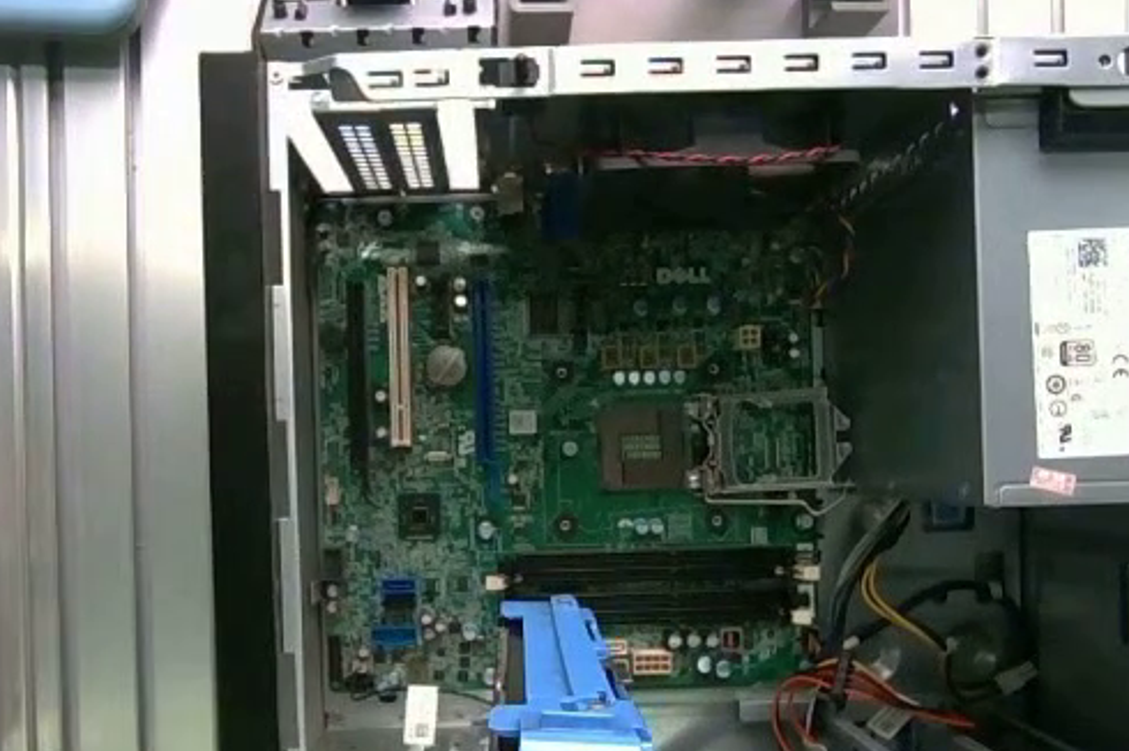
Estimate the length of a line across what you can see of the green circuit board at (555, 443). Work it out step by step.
Physical size ≈ 24.2 cm
Opposite edges: (322, 447), (815, 440)
Apparent size = √((815 - 322)² + (447 - 440)²) = 493 px
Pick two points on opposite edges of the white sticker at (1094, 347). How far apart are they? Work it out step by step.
Physical size ≈ 7.7 cm
Opposite edges: (1089, 231), (1100, 456)
Apparent size = √((1100 - 1089)² + (456 - 231)²) = 225 px
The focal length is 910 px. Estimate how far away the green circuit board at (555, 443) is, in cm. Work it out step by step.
Distance from the camera = focal length · physical size / apparent size = 910 · 24.2 / 493 = 44.7 cm
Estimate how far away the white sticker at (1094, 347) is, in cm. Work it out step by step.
Distance from the camera = focal length · physical size / apparent size = 910 · 7.7 / 225 = 31.1 cm
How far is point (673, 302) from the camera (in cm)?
44.0
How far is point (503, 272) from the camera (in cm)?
44.7
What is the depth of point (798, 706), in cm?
45.2
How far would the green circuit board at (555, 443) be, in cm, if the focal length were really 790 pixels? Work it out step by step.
Distance from the camera = focal length · physical size / apparent size = 790 · 24.2 / 493 = 38.8 cm
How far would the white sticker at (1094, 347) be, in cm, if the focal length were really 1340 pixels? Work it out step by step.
Distance from the camera = focal length · physical size / apparent size = 1340 · 7.7 / 225 = 45.9 cm
